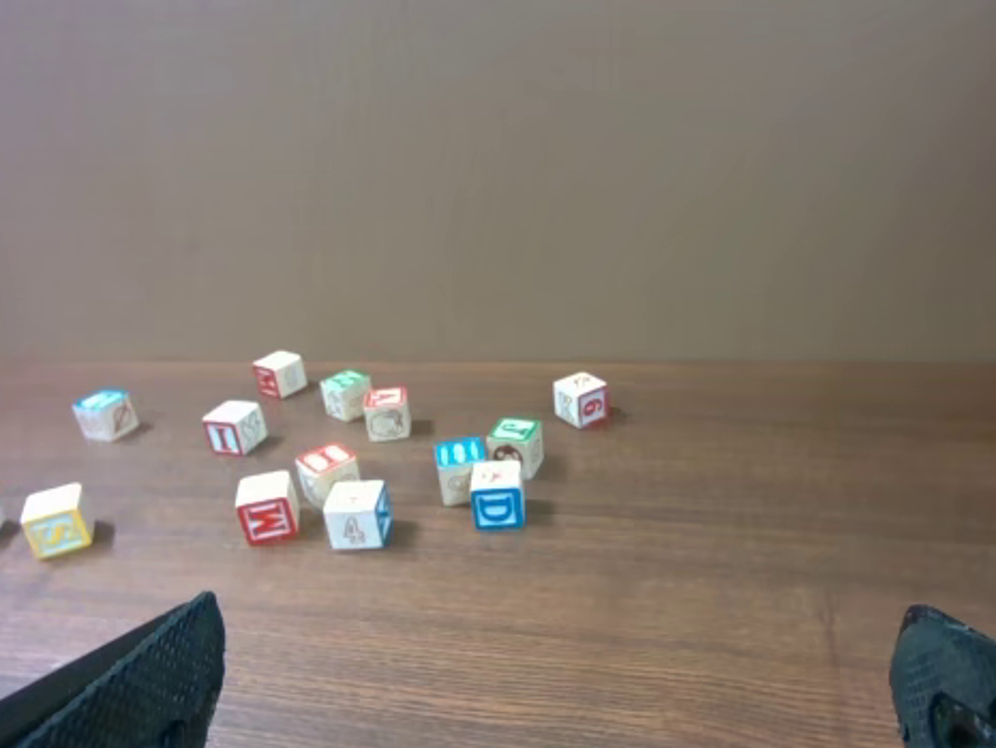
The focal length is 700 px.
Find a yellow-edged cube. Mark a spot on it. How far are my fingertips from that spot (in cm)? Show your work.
Where the fingertips would meet: pixel (557, 638), depth ~ 9.5 cm
Yellow-edged cube: pixel (58, 532), depth ~ 42.1 cm
Forward = object depth - fingertip depth = 42.1 - 9.5 = 32.6 cm
Right of the fingertips ~ -30.6 cm
Down from the fingertips ~ 5.7 cm
Total distance = sqrt(forward**2 + right**2 + down**2) = sqrt(32.6**2 + (-30.6)**2 + 5.7**2) = 45.1 cm
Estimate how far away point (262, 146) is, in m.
0.597
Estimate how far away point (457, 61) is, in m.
0.544
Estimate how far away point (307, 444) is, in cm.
53.5
